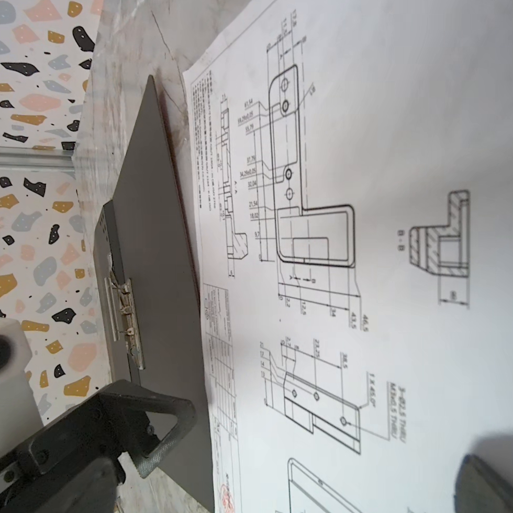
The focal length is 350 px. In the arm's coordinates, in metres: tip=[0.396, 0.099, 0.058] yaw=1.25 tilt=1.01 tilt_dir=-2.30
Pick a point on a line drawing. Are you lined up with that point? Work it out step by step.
Line drawing: at (438, 243)
Going straight down, the gripper lands at: (384, 425)
Gap right in the picture: about 0.018 m
Gap up in the picture: about 0.058 m
Picture right, in the arm's axes = (cos(yaw), sin(yaw)) = (cos(1.25), sin(1.25)) = (0.315, 0.949)
Picture up, in the arm's axes = (-sin(yaw), cos(yaw)) = (-0.949, 0.315)
Move = gap right * picture right + gap up * picture up = 0.018 * (0.315, 0.949) + 0.058 * (-0.949, 0.315) = (-0.049, 0.035) m
Goal = tip + move = (0.396, 0.099) + (-0.049, 0.035) = (0.347, 0.134) m
Length of the move = sqrt((-0.049)^2 + 0.035^2) = 0.060 m
Lined up (within 0.02 m)? 0.060 >= 0.02, so no
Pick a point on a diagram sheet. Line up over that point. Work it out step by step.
Diagram sheet: at (376, 90)
Going straight down, the gripper lands at: (384, 425)
Gap right in the picture: about -0.003 m
Gap up in the picture: about 0.099 m
Picture right, in the arm's axes = (cos(yaw), sin(yaw)) = (cos(1.25), sin(1.25)) = (0.315, 0.949)
Picture up, in the arm's axes = (-sin(yaw), cos(yaw)) = (-0.949, 0.315)
Move = gap right * picture right + gap up * picture up = -0.003 * (0.315, 0.949) + 0.099 * (-0.949, 0.315) = (-0.095, 0.028) m
Goal = tip + move = (0.396, 0.099) + (-0.095, 0.028) = (0.301, 0.127) m
Length of the move = sqrt((-0.095)^2 + 0.028^2) = 0.099 m
Lined up before the move (within 0.02 m)? 0.099 >= 0.02, so no
